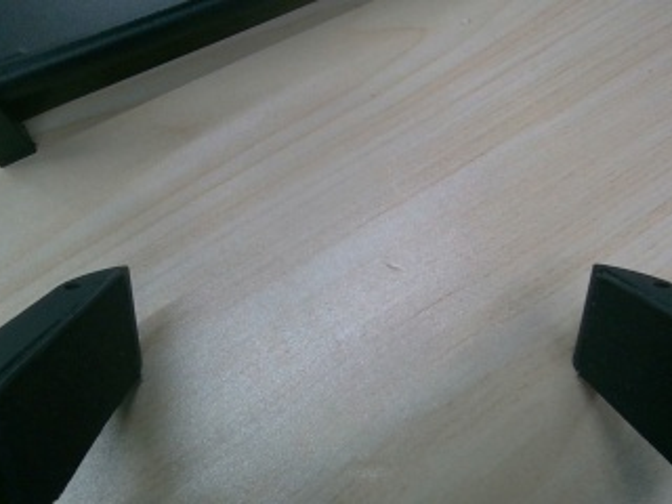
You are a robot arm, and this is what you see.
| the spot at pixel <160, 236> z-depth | 0.125 m |
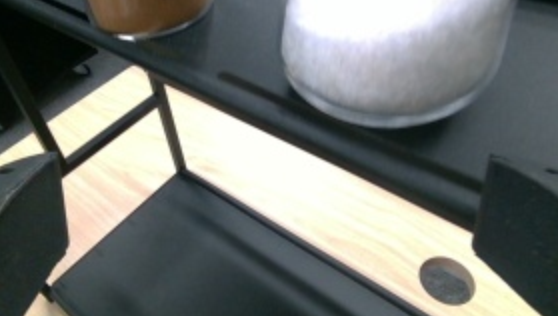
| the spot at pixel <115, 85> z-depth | 0.639 m |
